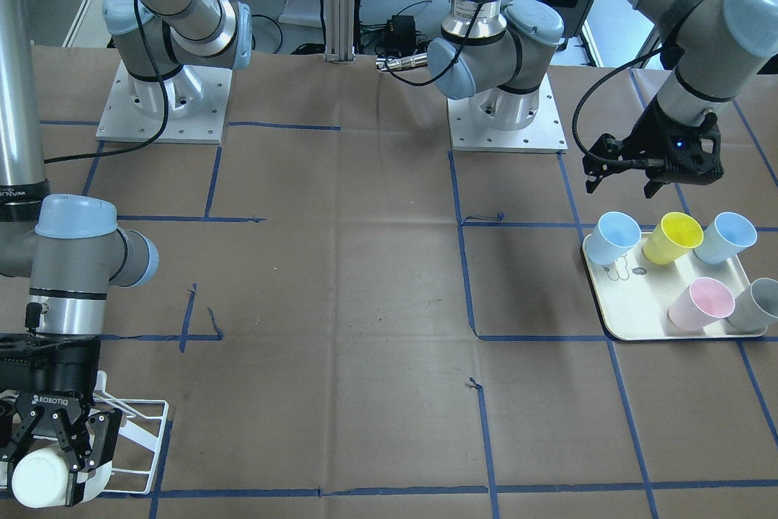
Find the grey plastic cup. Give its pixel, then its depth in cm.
(763, 303), 87.8 cm
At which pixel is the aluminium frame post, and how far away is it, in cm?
(338, 14), 109.0 cm
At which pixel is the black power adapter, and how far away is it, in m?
(400, 28), 2.271 m
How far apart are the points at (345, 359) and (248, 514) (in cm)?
26.6
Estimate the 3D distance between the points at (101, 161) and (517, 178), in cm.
85.8
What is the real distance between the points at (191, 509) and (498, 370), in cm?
51.2
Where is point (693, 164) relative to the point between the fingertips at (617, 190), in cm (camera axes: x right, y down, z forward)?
0.2, -0.5, -18.0
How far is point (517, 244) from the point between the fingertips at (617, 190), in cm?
23.0
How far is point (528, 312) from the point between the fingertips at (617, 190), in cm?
25.6
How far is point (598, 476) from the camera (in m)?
0.764
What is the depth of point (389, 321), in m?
0.874
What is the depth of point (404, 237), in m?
0.958
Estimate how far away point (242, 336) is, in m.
0.850
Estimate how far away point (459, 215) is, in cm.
99.3
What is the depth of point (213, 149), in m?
1.049
